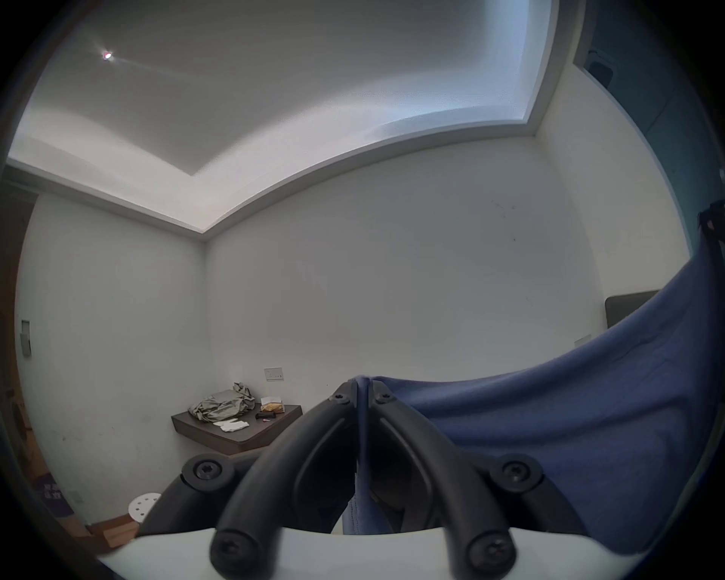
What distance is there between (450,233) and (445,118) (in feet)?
3.069

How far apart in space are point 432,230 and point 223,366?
2017 millimetres

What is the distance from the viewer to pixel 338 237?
1.414 metres

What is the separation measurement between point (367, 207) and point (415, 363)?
1.049 meters

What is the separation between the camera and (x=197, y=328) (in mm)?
1575

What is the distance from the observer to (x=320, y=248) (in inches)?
56.76

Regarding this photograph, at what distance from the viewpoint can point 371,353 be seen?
4.187ft

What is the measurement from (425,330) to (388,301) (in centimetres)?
27.7

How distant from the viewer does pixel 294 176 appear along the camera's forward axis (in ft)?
4.600

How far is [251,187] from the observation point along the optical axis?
1.577 meters

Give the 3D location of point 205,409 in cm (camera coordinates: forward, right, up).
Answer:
(107.6, -109.4, -82.6)

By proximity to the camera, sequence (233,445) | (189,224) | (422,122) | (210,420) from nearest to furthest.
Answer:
(233,445) → (210,420) → (422,122) → (189,224)

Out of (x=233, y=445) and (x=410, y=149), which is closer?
(x=233, y=445)

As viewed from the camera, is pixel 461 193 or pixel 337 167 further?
pixel 337 167

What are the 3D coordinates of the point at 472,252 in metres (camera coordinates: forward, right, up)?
(1.170, 0.658, 0.231)

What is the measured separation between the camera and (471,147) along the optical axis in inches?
47.95

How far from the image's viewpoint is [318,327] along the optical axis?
1.387m

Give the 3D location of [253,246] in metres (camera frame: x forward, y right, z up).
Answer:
(1.610, -0.904, 0.365)

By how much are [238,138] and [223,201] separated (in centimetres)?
72.3

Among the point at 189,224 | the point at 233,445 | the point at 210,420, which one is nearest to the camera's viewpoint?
the point at 233,445

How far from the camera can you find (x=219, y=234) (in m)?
1.776

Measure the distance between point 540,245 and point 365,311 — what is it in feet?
4.022

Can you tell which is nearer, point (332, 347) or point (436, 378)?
point (436, 378)
